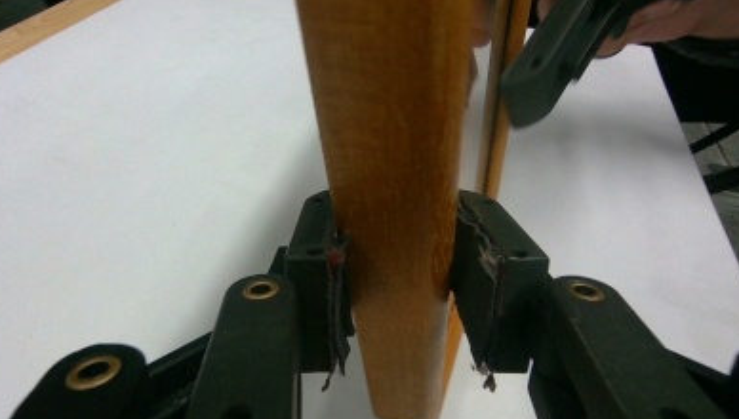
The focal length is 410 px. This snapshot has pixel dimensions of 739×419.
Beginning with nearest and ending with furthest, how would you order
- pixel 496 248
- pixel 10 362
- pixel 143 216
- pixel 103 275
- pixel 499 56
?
pixel 496 248 → pixel 499 56 → pixel 10 362 → pixel 103 275 → pixel 143 216

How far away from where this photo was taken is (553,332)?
6.7 cm

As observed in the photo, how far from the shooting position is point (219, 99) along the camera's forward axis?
291mm

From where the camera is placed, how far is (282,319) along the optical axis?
0.063 metres

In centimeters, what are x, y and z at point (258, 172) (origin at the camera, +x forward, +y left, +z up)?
(24.2, 6.6, 2.2)

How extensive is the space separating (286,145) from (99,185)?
10.8 centimetres

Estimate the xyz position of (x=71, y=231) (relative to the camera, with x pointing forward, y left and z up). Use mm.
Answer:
(204, 151, -11)

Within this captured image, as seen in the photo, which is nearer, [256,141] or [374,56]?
[374,56]

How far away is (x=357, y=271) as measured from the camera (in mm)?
85

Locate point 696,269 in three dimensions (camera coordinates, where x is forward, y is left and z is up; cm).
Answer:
(20.6, -16.1, -3.0)

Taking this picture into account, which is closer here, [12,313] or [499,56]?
[499,56]

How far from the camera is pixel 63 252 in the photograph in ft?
0.639

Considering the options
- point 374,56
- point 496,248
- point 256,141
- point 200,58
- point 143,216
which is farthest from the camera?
point 200,58

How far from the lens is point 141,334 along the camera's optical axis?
16.9 centimetres

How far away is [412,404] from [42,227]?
0.204m

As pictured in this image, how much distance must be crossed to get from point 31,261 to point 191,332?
0.091 metres

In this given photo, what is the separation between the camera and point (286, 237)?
20.9cm

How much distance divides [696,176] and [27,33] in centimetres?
56.9

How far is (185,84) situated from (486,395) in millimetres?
284

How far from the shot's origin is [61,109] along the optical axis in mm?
275

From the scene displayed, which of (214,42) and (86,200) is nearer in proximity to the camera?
(86,200)

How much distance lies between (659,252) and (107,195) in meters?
0.294

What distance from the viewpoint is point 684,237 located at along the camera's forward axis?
0.726ft
